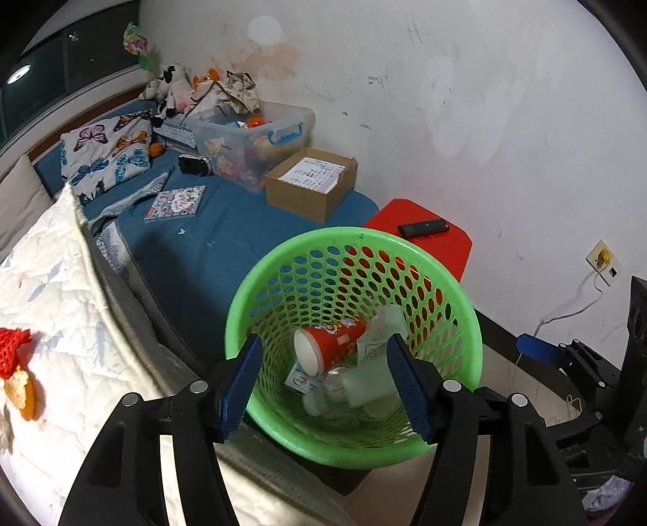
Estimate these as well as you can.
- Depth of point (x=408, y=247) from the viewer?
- 30.5 cm
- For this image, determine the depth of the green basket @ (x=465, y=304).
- 25.6 cm
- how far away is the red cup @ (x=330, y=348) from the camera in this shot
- 34.4 cm
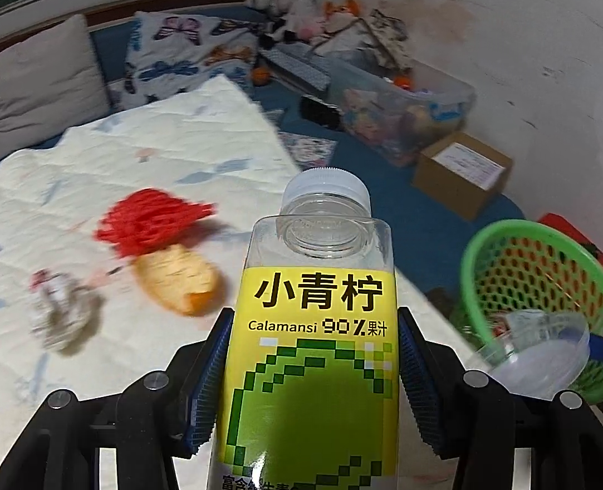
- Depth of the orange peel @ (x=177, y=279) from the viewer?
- 24.6 cm
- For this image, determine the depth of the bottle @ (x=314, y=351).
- 9.3 cm
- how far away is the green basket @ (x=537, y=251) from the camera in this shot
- 41.4 cm
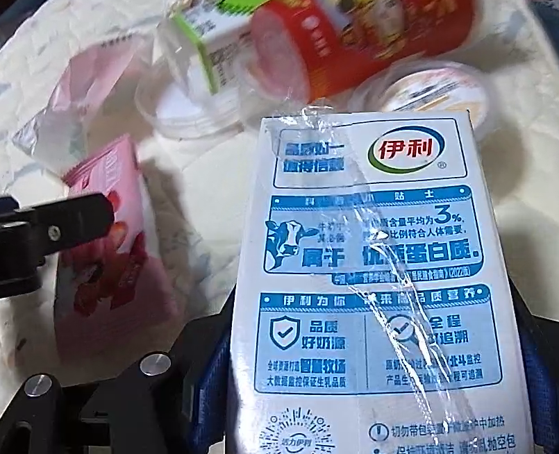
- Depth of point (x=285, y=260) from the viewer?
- 10.2 cm
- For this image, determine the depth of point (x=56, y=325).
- 18.3 cm
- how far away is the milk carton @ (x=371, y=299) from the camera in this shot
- 9.3 cm
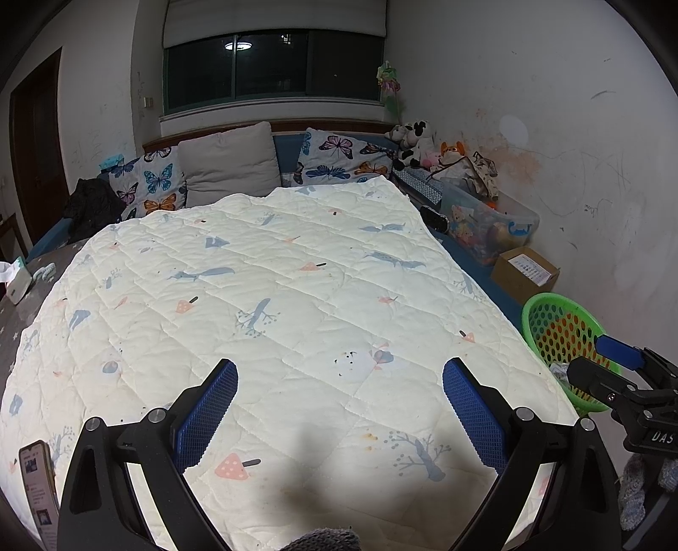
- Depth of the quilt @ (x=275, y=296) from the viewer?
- 31.2 cm
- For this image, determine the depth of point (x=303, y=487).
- 15.0 cm
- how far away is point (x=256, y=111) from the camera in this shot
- 178.3 cm
